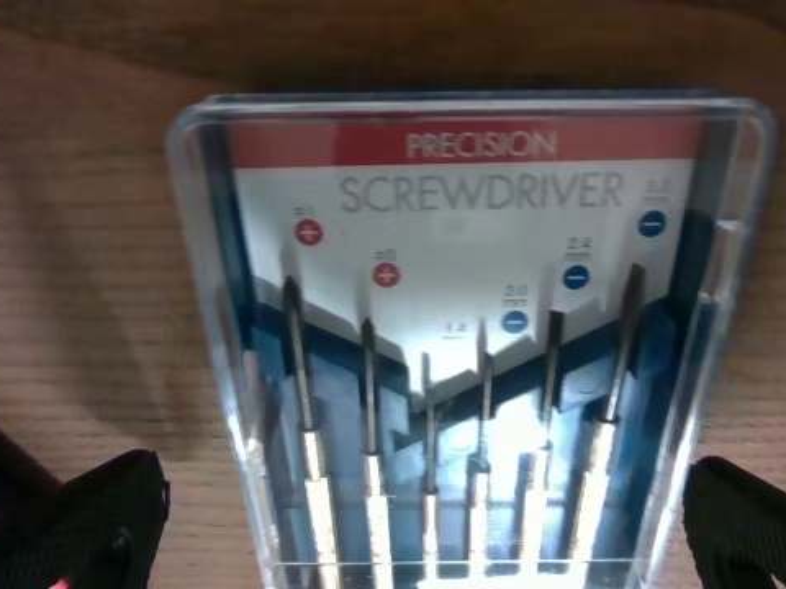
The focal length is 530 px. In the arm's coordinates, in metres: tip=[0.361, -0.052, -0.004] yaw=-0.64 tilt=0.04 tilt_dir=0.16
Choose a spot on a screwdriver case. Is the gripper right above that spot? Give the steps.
Screwdriver case: pixel (467, 251)
Spot straight below the gripper: (421, 469)
Error right in the image ≈ 0.008 m
Error up in the image ≈ 0.042 m
Image right, in the arm's axes = (cos(yaw), sin(yaw)) = (cos(-0.64), sin(-0.64)) = (0.802, -0.597)
Image up, in the arm's axes = (-sin(yaw), cos(yaw)) = (0.597, 0.802)
Move = error right × image right + error up × image up = 0.008 × (0.802, -0.597) + 0.042 × (0.597, 0.802) = (0.031, 0.029) m
Target = tip + move = (0.361, -0.052) + (0.031, 0.029) = (0.392, -0.023) m
Distance to move = √(0.031² + 0.029²) = 0.042 m
Lined up (within 0.02 m)? 0.042 ≥ 0.02, so no
